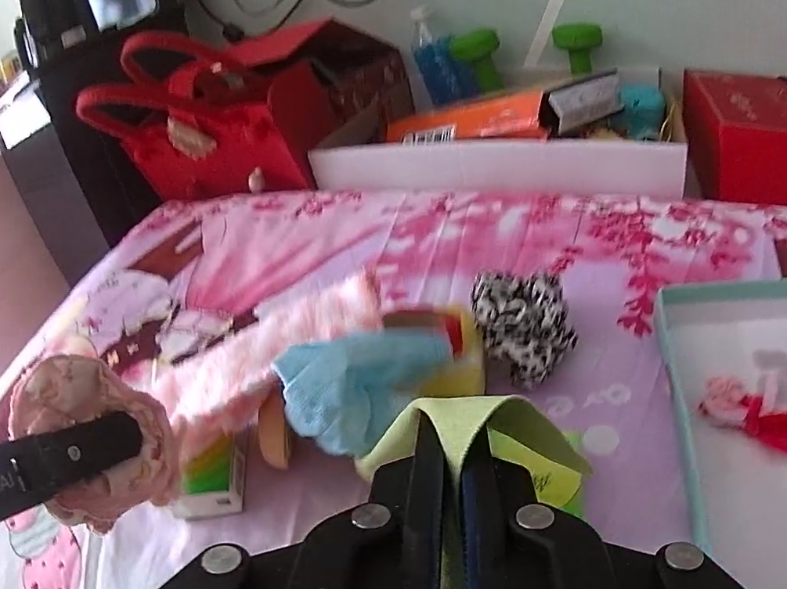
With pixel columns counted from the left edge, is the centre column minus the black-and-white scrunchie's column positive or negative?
negative
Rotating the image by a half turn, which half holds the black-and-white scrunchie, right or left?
left
